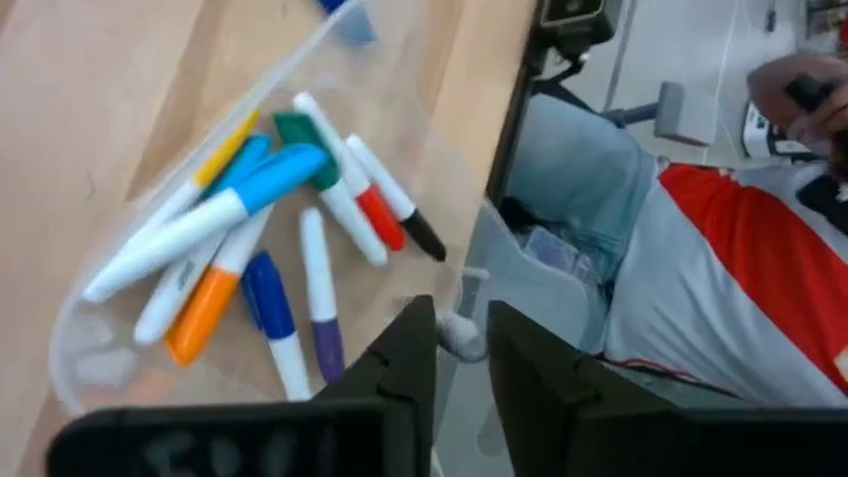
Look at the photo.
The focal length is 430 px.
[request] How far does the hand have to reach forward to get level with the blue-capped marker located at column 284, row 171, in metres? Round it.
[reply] The forward distance from the fingertips along the tool axis to the blue-capped marker located at column 284, row 171 is 0.06 m.
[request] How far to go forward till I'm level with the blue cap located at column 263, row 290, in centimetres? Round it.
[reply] Projected onto the approach axis, the distance from the fingertips to the blue cap located at column 263, row 290 comes to 6 cm.
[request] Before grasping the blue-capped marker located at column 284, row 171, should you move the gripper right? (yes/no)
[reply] no
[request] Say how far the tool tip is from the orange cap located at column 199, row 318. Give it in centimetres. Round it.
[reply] The straight-line distance between the gripper tips and the orange cap located at column 199, row 318 is 11 cm.
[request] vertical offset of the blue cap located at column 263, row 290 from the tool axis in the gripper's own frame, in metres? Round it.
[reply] The up/down move of the end effector in its own frame that lines it up with the blue cap located at column 263, row 290 is 0.02 m down.
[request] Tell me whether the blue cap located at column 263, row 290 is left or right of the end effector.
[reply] The lateral correction needed for the blue cap located at column 263, row 290 is to the left.
